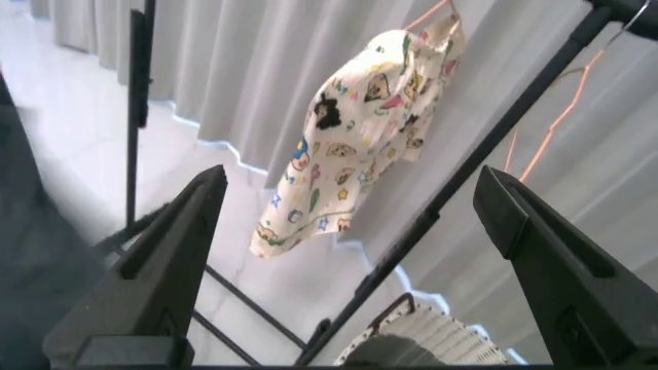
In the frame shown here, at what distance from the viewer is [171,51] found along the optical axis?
60.63 inches

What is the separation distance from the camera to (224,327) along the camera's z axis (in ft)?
3.356

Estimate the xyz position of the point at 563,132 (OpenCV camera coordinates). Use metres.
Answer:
(0.688, -0.151, 0.951)

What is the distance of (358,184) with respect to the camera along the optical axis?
0.643 meters

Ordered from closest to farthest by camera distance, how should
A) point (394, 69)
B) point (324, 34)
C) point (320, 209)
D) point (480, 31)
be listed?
point (394, 69) → point (320, 209) → point (480, 31) → point (324, 34)

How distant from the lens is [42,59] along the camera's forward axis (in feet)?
5.237

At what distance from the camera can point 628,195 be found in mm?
934

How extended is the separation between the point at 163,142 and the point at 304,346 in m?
1.066

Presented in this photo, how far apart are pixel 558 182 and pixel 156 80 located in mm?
1745

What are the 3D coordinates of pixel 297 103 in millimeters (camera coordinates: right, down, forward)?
(-117, -328, 1347)

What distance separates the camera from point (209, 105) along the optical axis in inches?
59.93

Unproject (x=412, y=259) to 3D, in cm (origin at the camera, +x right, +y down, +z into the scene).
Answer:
(36.1, 31.5, 138.9)

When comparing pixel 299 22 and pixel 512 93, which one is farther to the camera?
pixel 299 22

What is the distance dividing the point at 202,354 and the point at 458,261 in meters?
0.959

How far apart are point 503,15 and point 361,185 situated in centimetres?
66.9

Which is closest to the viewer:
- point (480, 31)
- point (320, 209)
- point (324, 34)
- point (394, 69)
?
point (394, 69)

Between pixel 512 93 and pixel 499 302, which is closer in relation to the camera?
pixel 512 93

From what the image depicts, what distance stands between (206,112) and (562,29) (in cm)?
136.1

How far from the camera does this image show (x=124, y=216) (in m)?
1.144

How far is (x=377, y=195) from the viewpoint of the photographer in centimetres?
131.9

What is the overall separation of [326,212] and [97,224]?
35.05 inches

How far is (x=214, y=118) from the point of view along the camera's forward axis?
156.2cm

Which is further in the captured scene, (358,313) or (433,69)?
(358,313)
